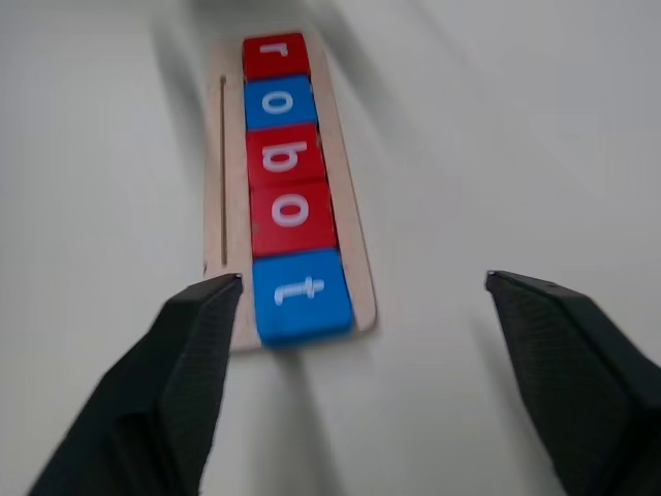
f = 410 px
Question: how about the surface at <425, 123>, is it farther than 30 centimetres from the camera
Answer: no

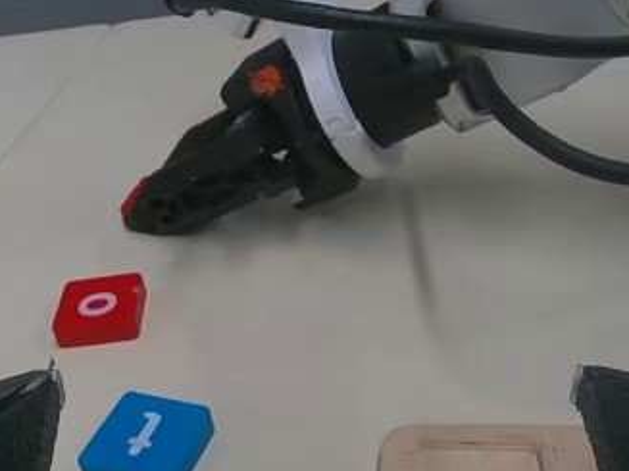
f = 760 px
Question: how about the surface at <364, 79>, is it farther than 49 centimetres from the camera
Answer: no

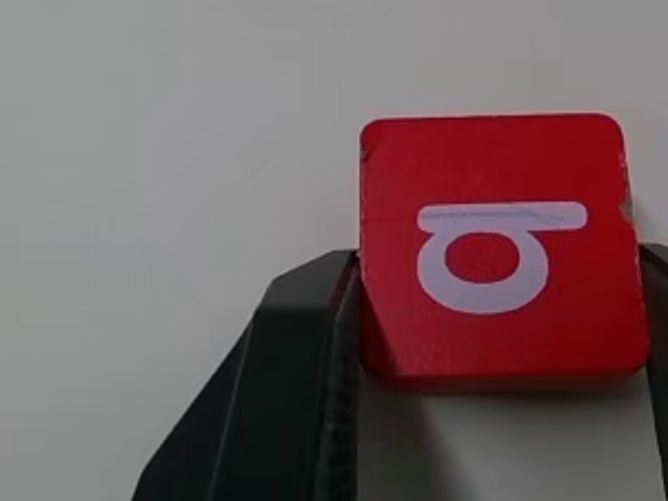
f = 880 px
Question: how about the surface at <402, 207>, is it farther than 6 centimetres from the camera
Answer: yes

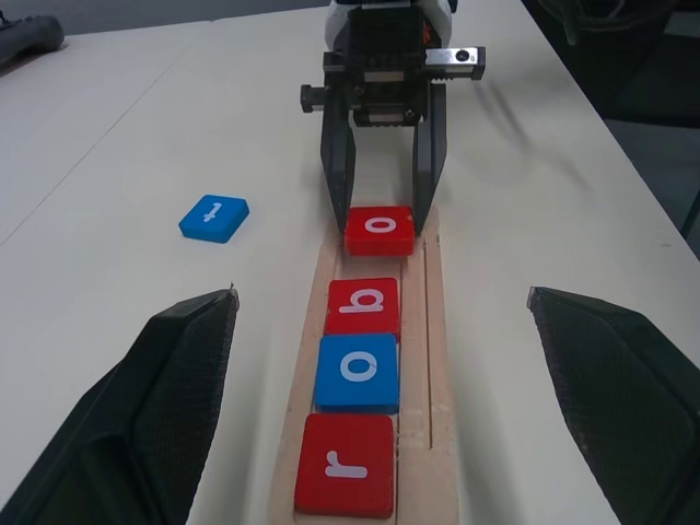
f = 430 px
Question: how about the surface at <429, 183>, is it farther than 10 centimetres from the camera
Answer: yes

